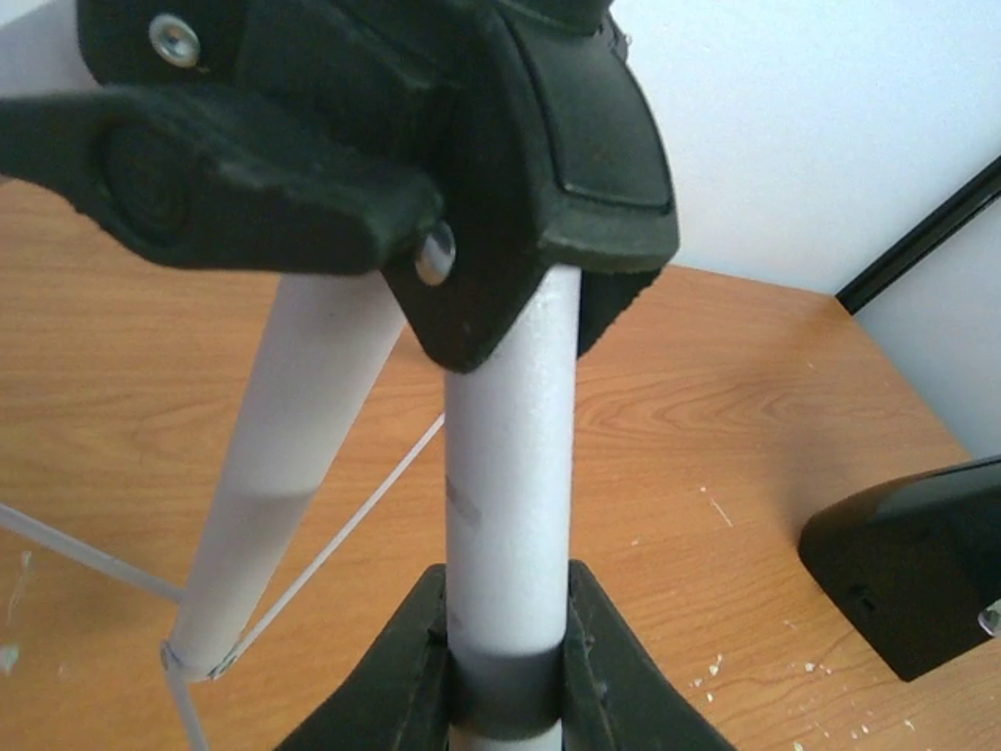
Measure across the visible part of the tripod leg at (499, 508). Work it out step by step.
Real size ≈ 1.3 cm
Edge pixels: (447, 506), (569, 511)
Apparent size = √((569 − 447)² + (511 − 506)²) = 122 px
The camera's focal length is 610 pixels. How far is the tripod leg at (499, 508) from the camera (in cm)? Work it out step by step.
Distance = focal length × real size ÷ apparent size = 610 × 1.3 ÷ 122 = 6.5 cm
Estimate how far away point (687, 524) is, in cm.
40.3
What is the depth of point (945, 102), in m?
0.598
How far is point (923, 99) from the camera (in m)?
0.583
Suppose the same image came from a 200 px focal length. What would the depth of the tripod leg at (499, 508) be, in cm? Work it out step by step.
Distance = focal length × real size ÷ apparent size = 200 × 1.3 ÷ 122 = 2.1 cm
